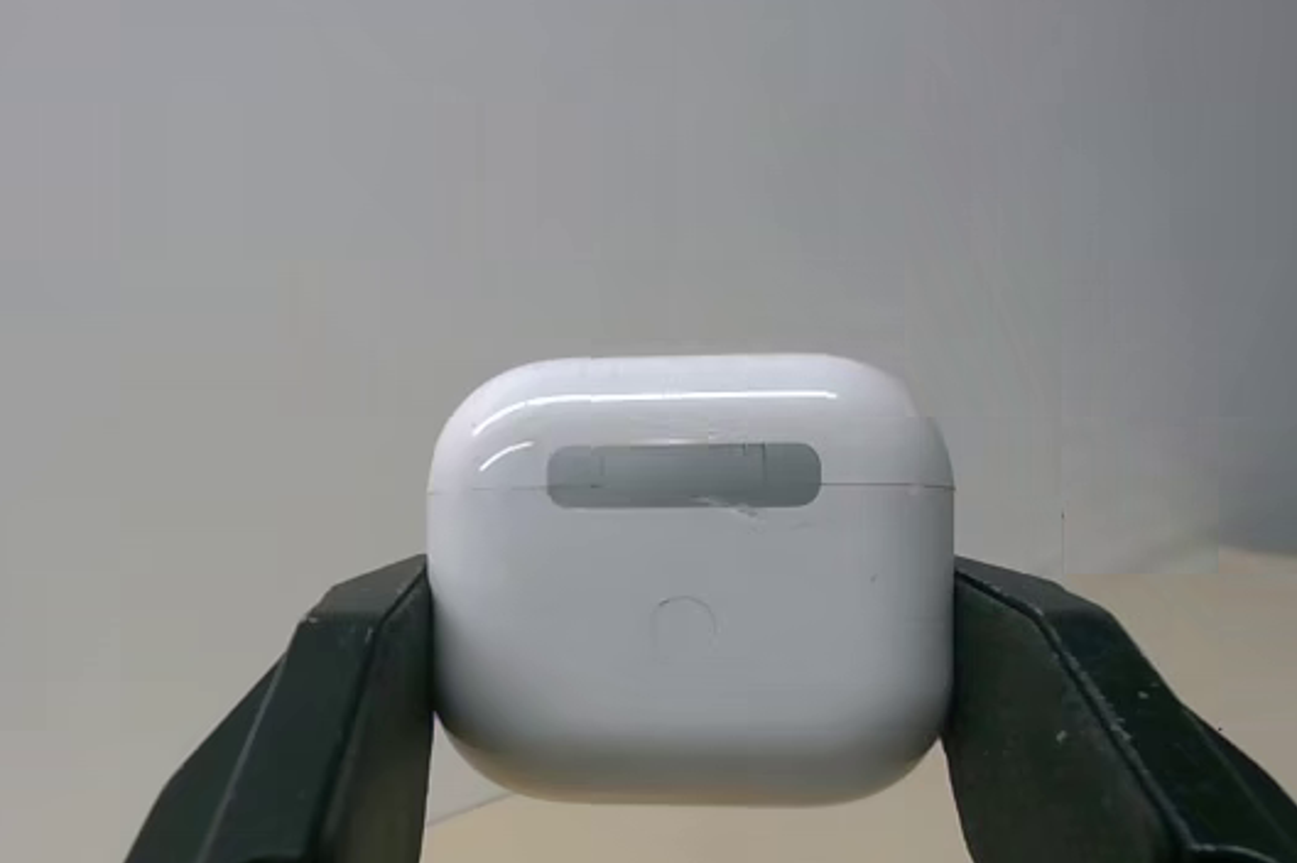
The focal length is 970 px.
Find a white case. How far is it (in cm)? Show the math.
Pixel: (692, 609)
Edges: (432, 579), (950, 579)
Size in the image = 950 − 432 = 518 px
Real size ≈ 4.7 cm
Depth = focal length × real size ÷ size in the image = 970 × 4.7 ÷ 518 = 8.8 cm
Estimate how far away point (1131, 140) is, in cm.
74.5
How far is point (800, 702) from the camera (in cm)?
8.5
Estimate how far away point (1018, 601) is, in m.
0.079
